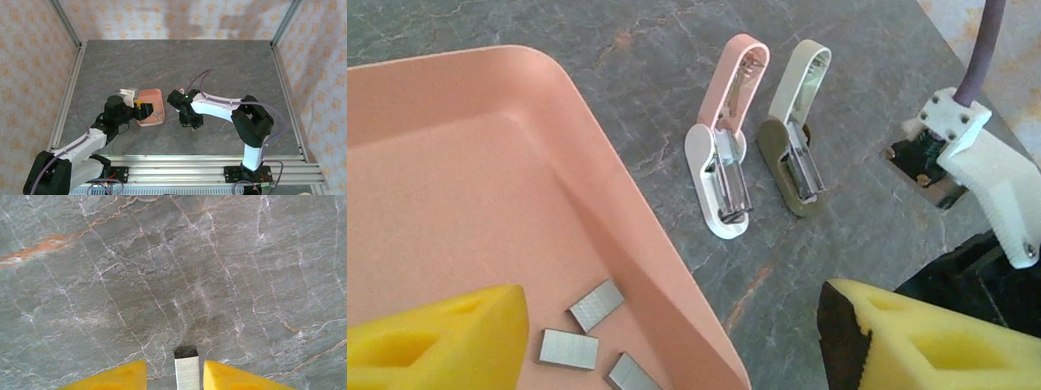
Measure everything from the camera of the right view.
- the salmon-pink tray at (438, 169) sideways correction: left 101 mm
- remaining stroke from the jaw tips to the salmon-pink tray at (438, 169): 101 mm
